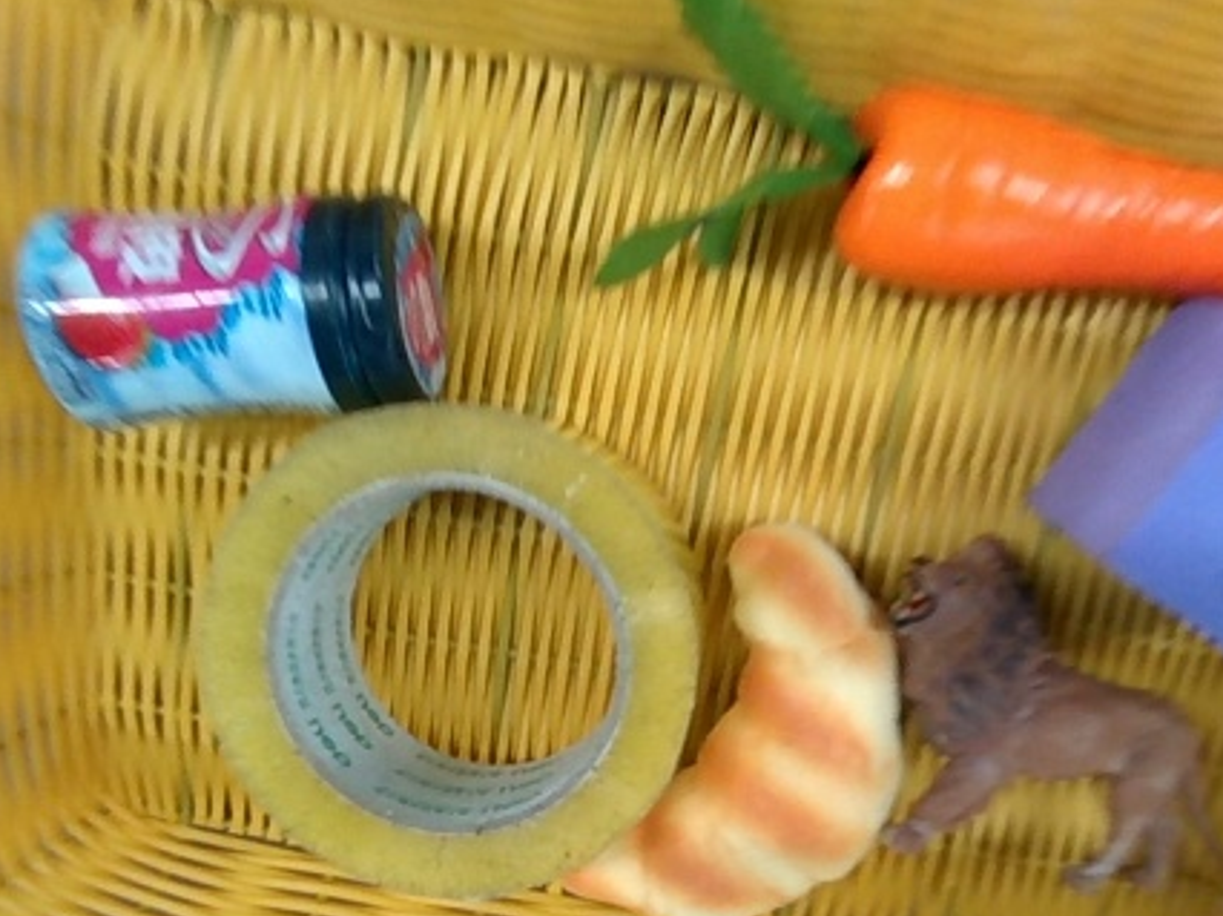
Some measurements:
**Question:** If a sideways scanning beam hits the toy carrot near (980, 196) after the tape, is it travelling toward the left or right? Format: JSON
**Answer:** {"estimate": "right"}

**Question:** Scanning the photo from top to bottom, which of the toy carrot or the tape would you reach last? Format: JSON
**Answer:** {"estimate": "the tape"}

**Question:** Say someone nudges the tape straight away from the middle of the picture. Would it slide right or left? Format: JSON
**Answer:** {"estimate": "left"}

